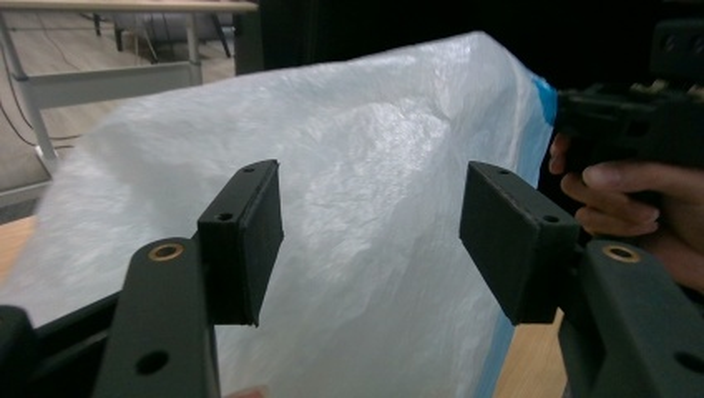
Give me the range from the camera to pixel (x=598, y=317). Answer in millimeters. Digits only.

62

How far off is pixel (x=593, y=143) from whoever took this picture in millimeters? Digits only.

217

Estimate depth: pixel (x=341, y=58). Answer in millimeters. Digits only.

1628

